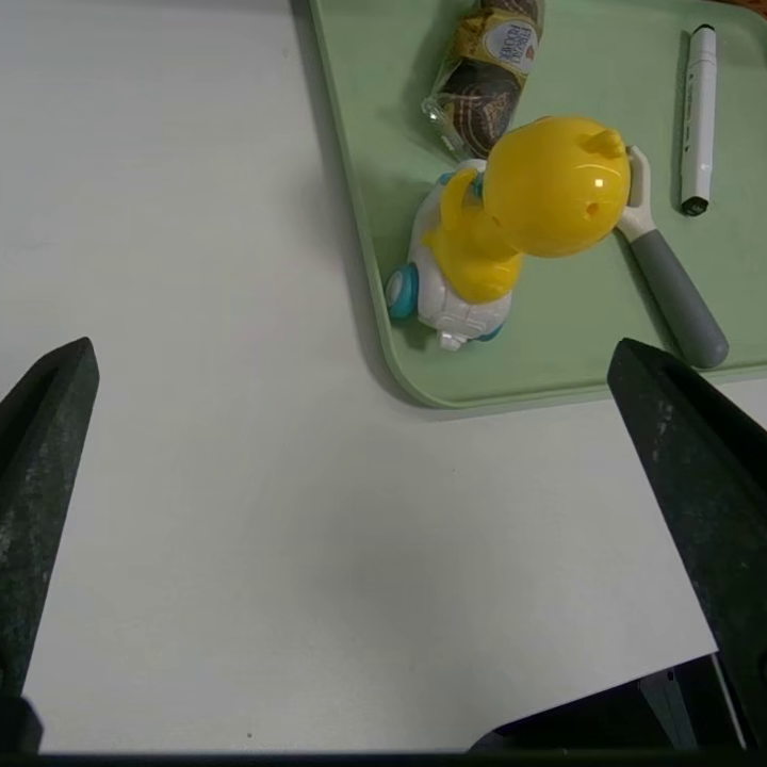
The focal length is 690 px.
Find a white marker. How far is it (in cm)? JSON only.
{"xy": [698, 134], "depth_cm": 44.0}
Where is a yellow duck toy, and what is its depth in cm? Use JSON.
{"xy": [533, 204], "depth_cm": 25.3}
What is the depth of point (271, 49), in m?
0.36
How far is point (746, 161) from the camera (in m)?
0.47
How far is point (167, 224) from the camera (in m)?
0.31
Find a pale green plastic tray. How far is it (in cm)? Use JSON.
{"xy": [764, 251], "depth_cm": 45.2}
